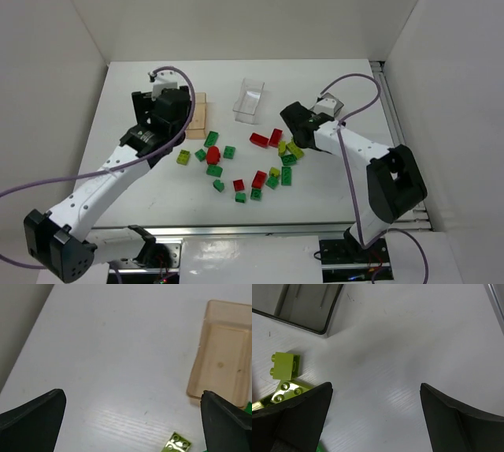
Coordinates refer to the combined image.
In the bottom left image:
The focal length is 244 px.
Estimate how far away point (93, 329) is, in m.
0.482
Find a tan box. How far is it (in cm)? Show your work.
Pixel: (225, 351)
Edges: (198, 348), (251, 357)
Apparent size = sqrt((251 - 198)^2 + (357 - 348)^2) = 54 px
Real size ≈ 8.8 cm
Depth = focal length * real size / apparent size = 244 * 8.8 / 54 = 39.8 cm
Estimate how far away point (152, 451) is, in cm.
38.3
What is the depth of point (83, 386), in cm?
44.4
